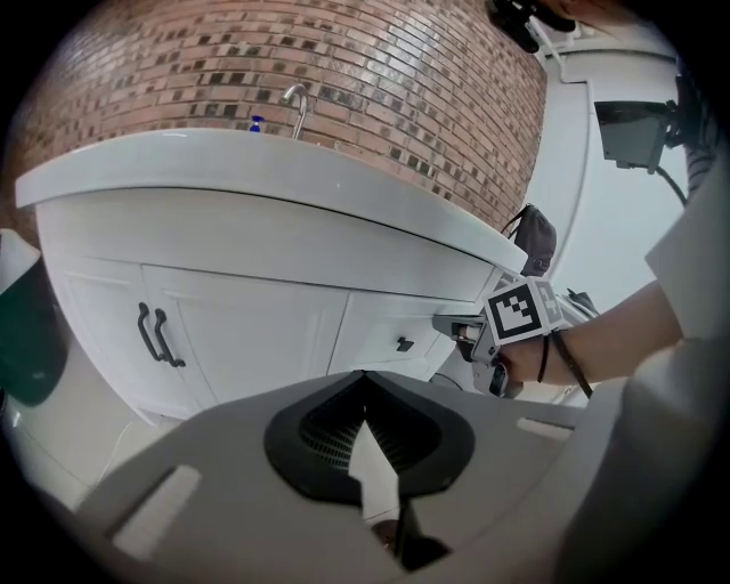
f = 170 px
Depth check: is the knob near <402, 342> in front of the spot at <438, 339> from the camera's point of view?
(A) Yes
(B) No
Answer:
A
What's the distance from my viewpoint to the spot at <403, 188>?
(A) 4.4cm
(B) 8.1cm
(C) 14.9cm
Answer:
C
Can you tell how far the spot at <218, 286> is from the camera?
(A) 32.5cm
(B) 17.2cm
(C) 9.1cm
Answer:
B
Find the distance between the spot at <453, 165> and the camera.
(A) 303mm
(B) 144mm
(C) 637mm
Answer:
C
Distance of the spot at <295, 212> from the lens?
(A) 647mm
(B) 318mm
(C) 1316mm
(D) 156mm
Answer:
D
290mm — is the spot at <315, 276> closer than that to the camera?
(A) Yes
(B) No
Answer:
A
